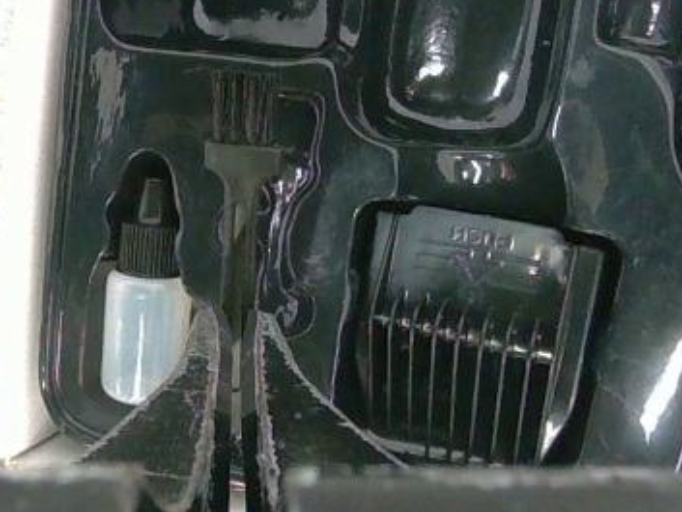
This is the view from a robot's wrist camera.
- Say the depth of the surface at column 29, row 186. In meters, please. Return JSON.
- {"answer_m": 0.17}
- Can you tell how far the surface at column 410, row 72 is from the camera? In meters, please. Return JSON.
- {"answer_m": 0.19}
- Tell me the distance from the camera to the surface at column 45, row 205. In meters, please. Return JSON.
- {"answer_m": 0.17}
